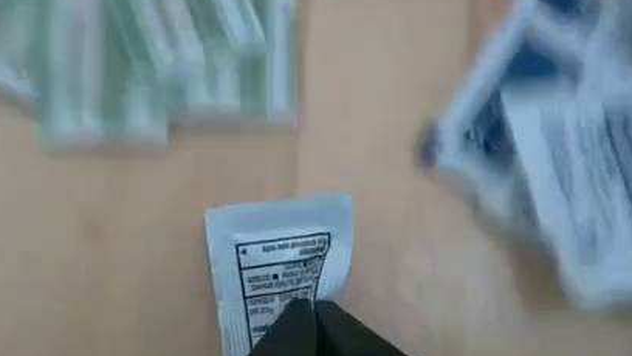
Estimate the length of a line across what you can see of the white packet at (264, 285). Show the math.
Physical size ~ 3.2 cm
Edge pixels: (213, 292), (347, 274)
Apparent size = sqrt((347 - 213)**2 + (292 - 274)**2) = 135 px
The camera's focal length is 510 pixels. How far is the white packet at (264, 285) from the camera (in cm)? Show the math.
Distance = focal length * physical size / apparent size = 510 * 3.2 / 135 = 12.1 cm
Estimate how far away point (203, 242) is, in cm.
12.6
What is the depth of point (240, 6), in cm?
13.7
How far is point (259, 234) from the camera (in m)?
0.121
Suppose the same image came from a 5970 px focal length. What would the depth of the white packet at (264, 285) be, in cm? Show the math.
Distance = focal length * physical size / apparent size = 5970 * 3.2 / 135 = 141.5 cm
